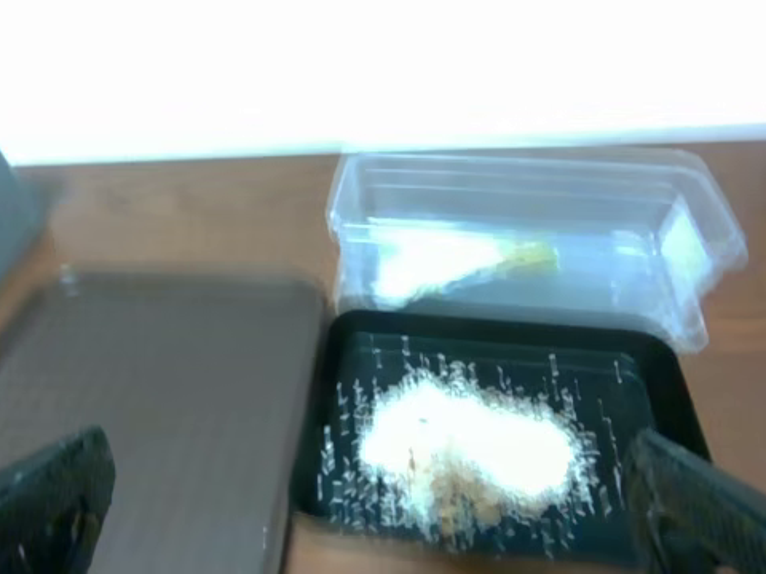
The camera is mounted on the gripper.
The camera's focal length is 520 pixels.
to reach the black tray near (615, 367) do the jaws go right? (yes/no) yes
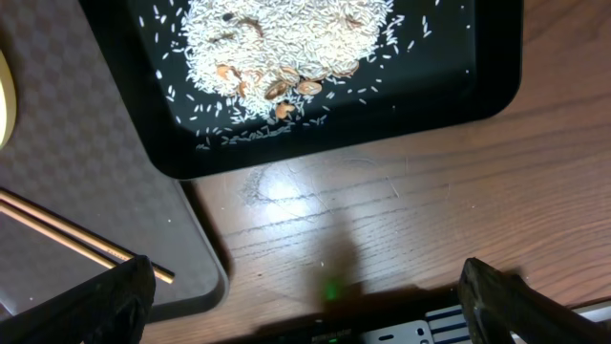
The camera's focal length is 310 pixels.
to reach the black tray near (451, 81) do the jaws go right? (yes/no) yes
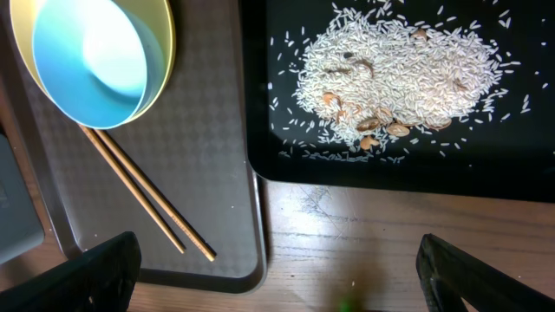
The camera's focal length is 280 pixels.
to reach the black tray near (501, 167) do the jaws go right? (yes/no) yes
